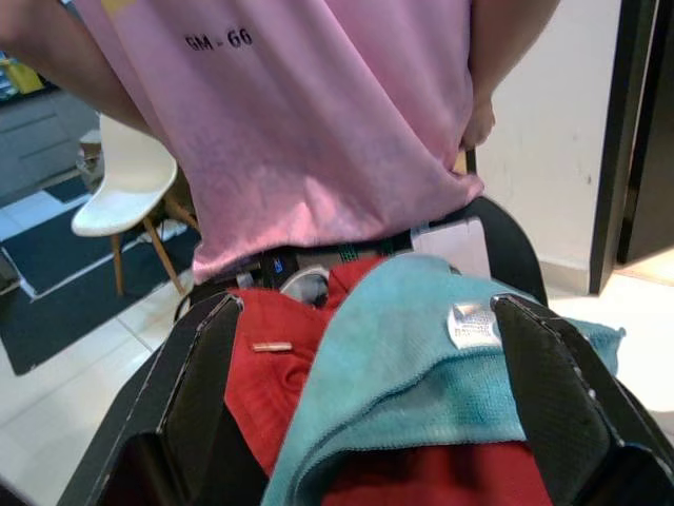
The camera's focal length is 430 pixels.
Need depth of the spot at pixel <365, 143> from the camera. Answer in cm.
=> 35.5
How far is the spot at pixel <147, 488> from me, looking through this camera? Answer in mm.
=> 67
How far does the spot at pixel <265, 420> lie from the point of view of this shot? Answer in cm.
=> 25.2
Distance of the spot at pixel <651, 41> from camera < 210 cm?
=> yes
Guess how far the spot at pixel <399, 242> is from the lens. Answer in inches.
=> 17.8
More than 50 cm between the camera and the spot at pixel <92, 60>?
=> no
